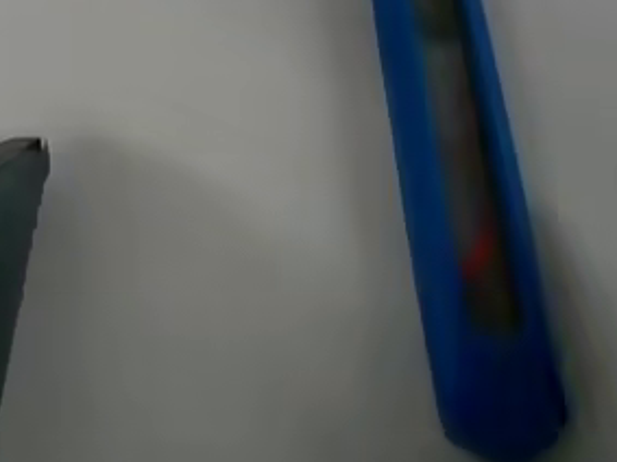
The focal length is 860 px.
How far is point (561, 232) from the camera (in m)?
0.116
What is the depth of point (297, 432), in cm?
9.9
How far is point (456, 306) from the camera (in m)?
0.101
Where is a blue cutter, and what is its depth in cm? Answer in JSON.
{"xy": [500, 391], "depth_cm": 9.7}
